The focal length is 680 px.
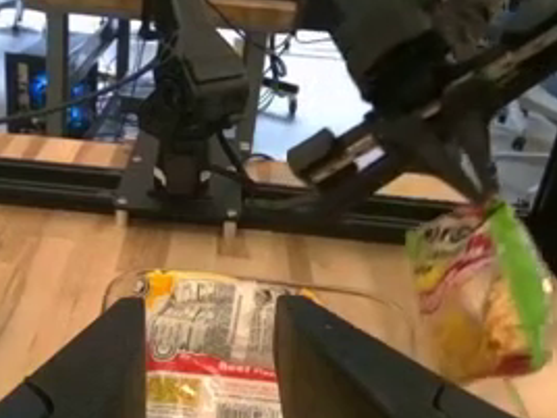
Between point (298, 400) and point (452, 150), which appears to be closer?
point (298, 400)

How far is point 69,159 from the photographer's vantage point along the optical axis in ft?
2.458

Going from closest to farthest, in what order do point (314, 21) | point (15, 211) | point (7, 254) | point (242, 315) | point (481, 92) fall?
point (242, 315)
point (481, 92)
point (314, 21)
point (7, 254)
point (15, 211)

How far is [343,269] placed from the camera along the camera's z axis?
63.5 cm

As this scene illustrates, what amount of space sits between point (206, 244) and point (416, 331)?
203 mm

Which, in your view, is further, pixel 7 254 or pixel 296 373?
pixel 7 254

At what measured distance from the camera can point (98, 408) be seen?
66mm

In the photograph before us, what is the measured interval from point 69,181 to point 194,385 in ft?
1.415

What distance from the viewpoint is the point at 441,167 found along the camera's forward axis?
428 mm

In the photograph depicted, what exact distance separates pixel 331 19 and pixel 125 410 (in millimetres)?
428

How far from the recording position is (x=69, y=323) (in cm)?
50.0

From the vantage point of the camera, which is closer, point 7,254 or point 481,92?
point 481,92

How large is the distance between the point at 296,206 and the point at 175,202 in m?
0.119

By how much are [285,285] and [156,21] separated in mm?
269

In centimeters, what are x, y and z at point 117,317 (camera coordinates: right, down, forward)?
(-2.3, 1.5, 9.4)

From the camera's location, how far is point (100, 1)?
1.774 m

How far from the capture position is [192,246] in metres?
0.632

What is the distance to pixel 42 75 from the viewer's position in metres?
2.404

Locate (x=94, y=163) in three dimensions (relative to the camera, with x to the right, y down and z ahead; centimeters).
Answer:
(-21.0, -5.2, 74.6)

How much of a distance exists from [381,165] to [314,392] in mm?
383

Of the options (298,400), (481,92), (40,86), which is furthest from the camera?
(40,86)

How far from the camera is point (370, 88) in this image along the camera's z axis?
1.434ft

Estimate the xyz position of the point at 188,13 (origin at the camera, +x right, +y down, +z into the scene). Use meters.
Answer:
(-0.084, -0.178, 0.610)
